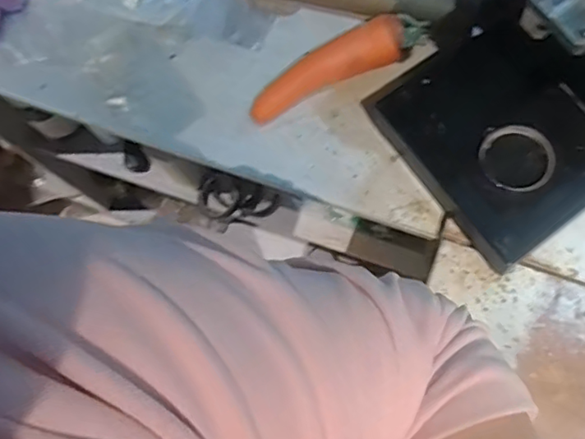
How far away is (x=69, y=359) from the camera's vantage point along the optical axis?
6.05 inches

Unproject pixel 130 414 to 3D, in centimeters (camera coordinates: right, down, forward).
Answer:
(-4.1, 5.1, 15.8)

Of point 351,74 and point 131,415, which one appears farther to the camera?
point 351,74

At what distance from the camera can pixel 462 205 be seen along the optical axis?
640mm

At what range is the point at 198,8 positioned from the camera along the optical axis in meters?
0.78

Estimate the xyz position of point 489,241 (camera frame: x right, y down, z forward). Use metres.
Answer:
(0.222, 0.024, 0.608)

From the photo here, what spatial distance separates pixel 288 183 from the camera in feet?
2.32

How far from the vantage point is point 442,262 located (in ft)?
2.12

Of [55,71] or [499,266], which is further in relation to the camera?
[55,71]

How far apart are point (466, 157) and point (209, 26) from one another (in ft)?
1.24

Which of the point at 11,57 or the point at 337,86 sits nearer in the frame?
the point at 337,86

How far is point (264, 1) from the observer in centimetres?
76.8

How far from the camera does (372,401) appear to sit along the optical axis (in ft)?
0.73

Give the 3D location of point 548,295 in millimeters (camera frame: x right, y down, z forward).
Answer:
(297, 88, 612)

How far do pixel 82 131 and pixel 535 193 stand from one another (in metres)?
0.84

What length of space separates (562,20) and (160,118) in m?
0.54

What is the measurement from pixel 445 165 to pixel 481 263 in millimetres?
125

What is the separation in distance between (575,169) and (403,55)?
0.855 feet

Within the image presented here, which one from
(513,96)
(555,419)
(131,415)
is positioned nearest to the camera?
(131,415)

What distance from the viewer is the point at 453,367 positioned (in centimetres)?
24.7

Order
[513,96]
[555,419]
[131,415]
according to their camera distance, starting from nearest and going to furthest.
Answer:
[131,415] < [555,419] < [513,96]

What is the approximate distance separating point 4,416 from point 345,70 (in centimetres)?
62.5

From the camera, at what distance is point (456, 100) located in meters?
0.66
